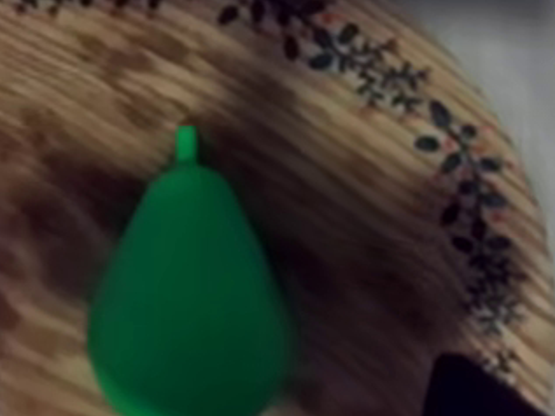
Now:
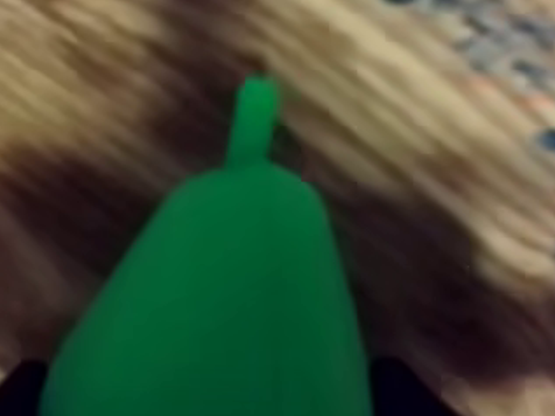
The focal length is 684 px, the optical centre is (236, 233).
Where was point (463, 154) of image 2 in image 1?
[370, 159]
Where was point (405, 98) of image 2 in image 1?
[329, 126]
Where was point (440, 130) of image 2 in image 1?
[353, 144]
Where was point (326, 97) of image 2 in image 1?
[282, 129]
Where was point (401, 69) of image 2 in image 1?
[325, 108]
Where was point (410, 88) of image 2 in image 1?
[332, 119]
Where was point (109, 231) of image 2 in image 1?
hidden
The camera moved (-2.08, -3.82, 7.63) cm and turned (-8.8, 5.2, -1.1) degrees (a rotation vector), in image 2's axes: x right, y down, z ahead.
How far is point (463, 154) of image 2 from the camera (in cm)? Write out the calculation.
Same point in image 1: (370, 159)
Lens distortion: too large to triangulate
Estimated depth ≈ 12.6 cm
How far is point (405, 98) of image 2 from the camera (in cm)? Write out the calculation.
Same point in image 1: (329, 126)
Lens distortion: too large to triangulate
Estimated depth ≈ 12.4 cm
